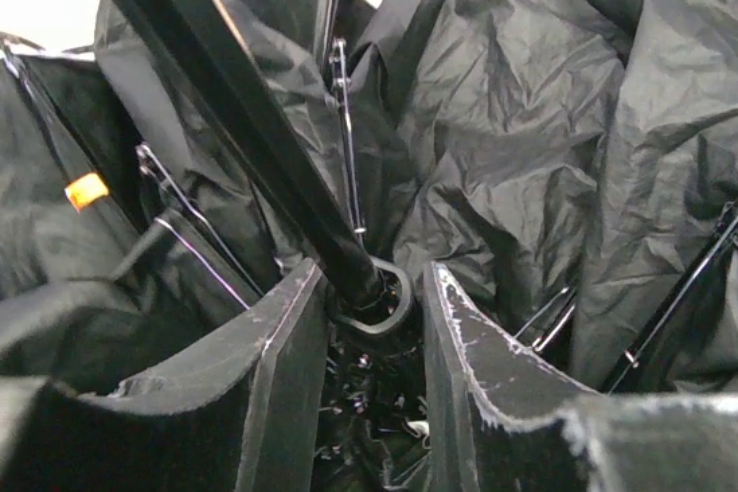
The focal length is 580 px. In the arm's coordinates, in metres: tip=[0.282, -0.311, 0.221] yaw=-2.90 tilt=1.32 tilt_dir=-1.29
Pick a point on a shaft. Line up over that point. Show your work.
Shaft: pixel (205, 43)
Spot straight below the gripper: (376, 275)
Error right in the image ≈ -0.005 m
Error up in the image ≈ 0.003 m
Image right, in the arm's axes = (cos(yaw), sin(yaw)) = (cos(-2.90), sin(-2.90)) = (-0.971, -0.239)
Image up, in the arm's axes = (-sin(yaw), cos(yaw)) = (0.239, -0.971)
Move = error right × image right + error up × image up = -0.005 × (-0.971, -0.239) + 0.003 × (0.239, -0.971) = (0.006, -0.002) m
Goal = tip + move = (0.282, -0.311) + (0.006, -0.002) = (0.288, -0.313) m
Distance to move = √(0.006² + (-0.002)²) = 0.006 m
Already lined up (within 0.02 m)? 0.006 < 0.02, so yes
